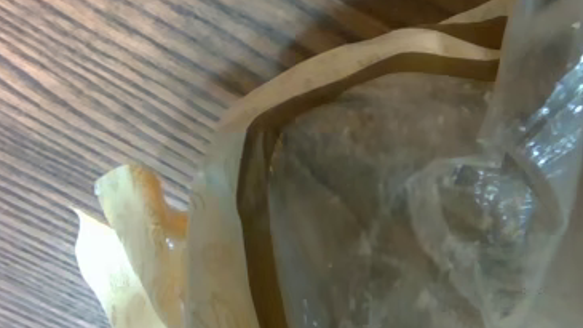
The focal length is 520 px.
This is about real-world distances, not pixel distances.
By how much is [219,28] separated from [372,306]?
9.2cm

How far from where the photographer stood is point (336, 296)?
0.229 ft

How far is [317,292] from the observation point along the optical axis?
0.071m

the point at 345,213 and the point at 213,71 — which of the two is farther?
the point at 213,71

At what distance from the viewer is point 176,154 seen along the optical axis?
14.9 centimetres

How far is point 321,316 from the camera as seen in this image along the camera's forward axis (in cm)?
7.0

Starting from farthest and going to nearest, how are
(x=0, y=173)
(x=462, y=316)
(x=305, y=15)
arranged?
(x=0, y=173) → (x=305, y=15) → (x=462, y=316)

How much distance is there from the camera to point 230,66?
14.0cm

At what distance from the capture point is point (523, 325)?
2.90 inches

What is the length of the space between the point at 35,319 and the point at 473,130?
0.515 feet

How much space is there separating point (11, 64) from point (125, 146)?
0.036m

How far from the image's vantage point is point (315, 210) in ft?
0.239

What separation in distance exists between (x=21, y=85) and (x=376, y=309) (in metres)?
0.123

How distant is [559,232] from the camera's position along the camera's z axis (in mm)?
70

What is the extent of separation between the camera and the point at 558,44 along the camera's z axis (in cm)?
6.7

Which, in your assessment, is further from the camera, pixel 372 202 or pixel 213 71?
pixel 213 71

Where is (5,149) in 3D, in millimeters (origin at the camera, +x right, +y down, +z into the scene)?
(-80, -4, 155)

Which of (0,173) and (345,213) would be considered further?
(0,173)

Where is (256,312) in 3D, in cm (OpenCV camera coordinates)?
(-0.5, 2.0, 7.1)

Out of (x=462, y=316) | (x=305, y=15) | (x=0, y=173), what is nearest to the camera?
(x=462, y=316)

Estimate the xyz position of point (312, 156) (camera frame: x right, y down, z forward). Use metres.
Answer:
(0.003, -0.001, 0.075)
